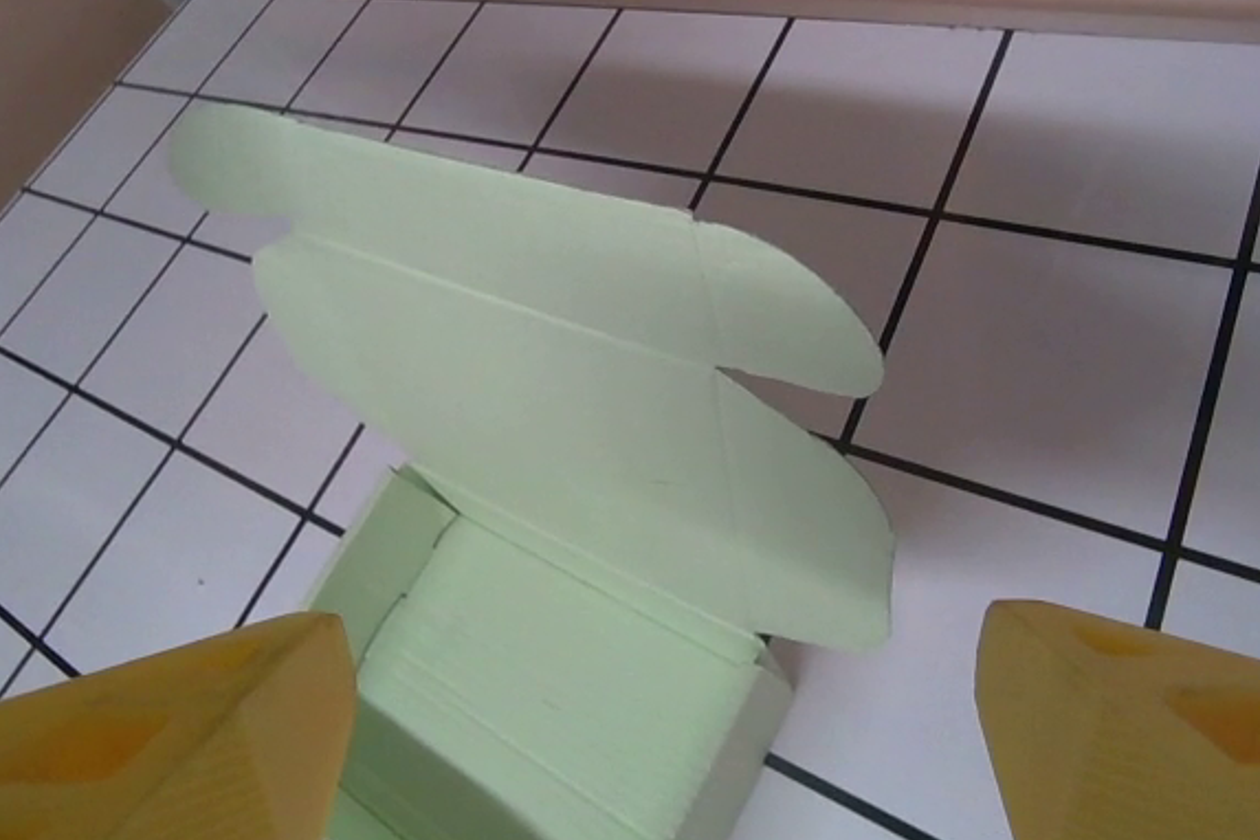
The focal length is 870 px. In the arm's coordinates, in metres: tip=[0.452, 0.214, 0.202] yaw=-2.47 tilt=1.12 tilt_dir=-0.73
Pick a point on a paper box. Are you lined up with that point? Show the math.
Paper box: at (557, 592)
Spot straight below the gripper: (880, 834)
Offset right in the image ≈ -0.099 m
Offset up in the image ≈ 0.079 m
Image right, in the arm's axes = (cos(yaw), sin(yaw)) = (cos(-2.47), sin(-2.47)) = (-0.783, -0.622)
Image up, in the arm's axes = (-sin(yaw), cos(yaw)) = (0.622, -0.783)
Move = offset right · image right + offset up · image up = -0.099 · (-0.783, -0.622) + 0.079 · (0.622, -0.783) = (0.127, 0.000) m
New position = tip + move = (0.452, 0.214) + (0.127, 0.000) = (0.579, 0.214) m
Distance to move = √(0.127² + 0.000²) = 0.127 m
Lined up (within 0.02 m)? 0.127 ≥ 0.02, so no
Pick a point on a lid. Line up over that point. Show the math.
Lid: at (533, 333)
Spot straight below the gripper: (880, 834)
Offset right in the image ≈ -0.047 m
Offset up in the image ≈ 0.089 m
Image right, in the arm's axes = (cos(yaw), sin(yaw)) = (cos(-2.47), sin(-2.47)) = (-0.783, -0.622)
Image up, in the arm's axes = (-sin(yaw), cos(yaw)) = (0.622, -0.783)
Move = offset right · image right + offset up · image up = -0.047 · (-0.783, -0.622) + 0.089 · (0.622, -0.783) = (0.092, -0.040) m
New position = tip + move = (0.452, 0.214) + (0.092, -0.040) = (0.544, 0.174) m
Distance to move = √(0.092² + (-0.040)²) = 0.100 m
Lined up already (within 0.02 m)? 0.100 ≥ 0.02, so no
